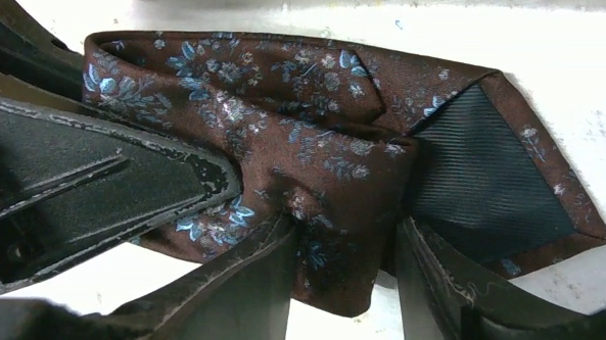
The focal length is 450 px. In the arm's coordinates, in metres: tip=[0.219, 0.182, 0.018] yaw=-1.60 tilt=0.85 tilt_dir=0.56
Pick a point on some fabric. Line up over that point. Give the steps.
Fabric: pixel (317, 108)
Going straight down, the gripper lands at: (345, 224)
Gap right in the picture ~ -0.010 m
Gap up in the picture ~ 0.038 m
Picture right, in the arm's axes = (cos(yaw), sin(yaw)) = (cos(-1.60), sin(-1.60)) = (-0.029, -1.000)
Picture up, in the arm's axes = (-sin(yaw), cos(yaw)) = (1.000, -0.029)
Move = gap right * picture right + gap up * picture up = -0.010 * (-0.029, -1.000) + 0.038 * (1.000, -0.029) = (0.038, 0.009) m
Goal = tip + move = (0.219, 0.182) + (0.038, 0.009) = (0.257, 0.191) m
Length of the move = sqrt(0.038**2 + 0.009**2) = 0.039 m
Lined up already (within 0.02 m)? 0.039 >= 0.02, so no
